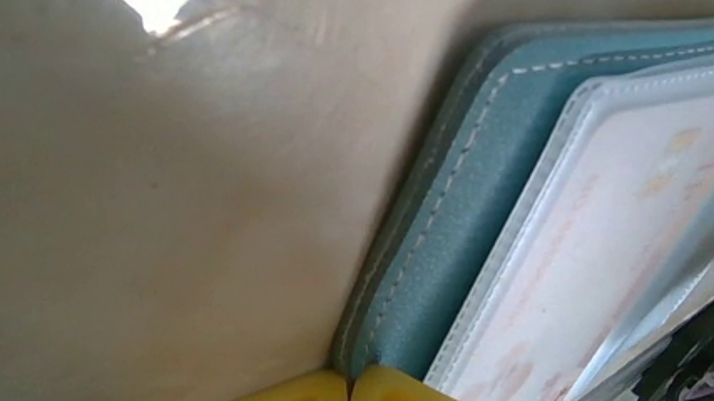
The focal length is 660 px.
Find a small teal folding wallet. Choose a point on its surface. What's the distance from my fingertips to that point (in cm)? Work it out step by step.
Where the fingertips would meet: at (344, 399), depth ≈ 9.4 cm
Small teal folding wallet: at (492, 127), depth ≈ 6.5 cm
Ahead = object depth − fingertip depth = 6.5 − 9.4 = -2.9 cm
Right of the fingertips ≈ 1.4 cm
Down from the fingertips ≈ -3.7 cm
Distance = √(ahead² + right² + down²) = √((-2.9)² + 1.4² + (-3.7)²) = 4.9 cm
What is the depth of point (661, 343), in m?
0.312
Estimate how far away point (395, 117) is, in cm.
6.1
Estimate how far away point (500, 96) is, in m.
0.062
